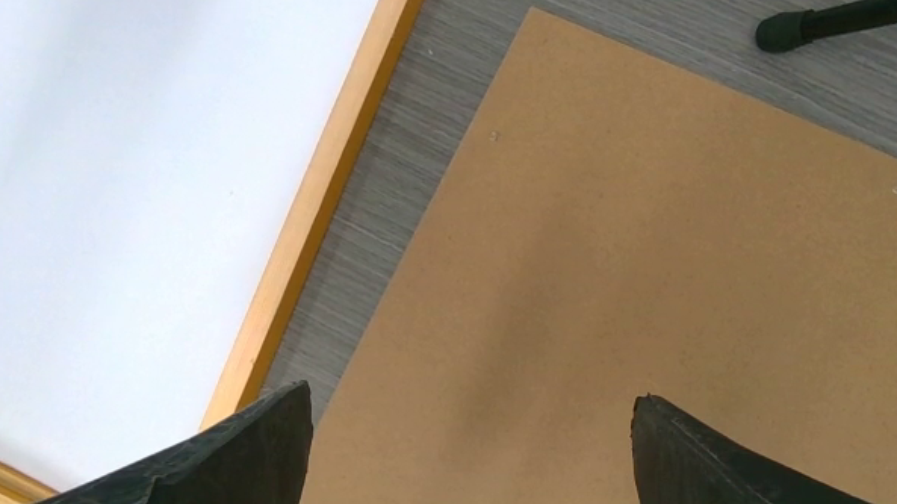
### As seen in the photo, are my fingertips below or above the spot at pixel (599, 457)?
Above

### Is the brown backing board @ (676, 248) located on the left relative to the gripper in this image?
Nope

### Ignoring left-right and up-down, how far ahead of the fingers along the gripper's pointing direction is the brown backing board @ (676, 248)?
162mm

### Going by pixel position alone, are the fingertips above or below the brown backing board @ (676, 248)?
Below

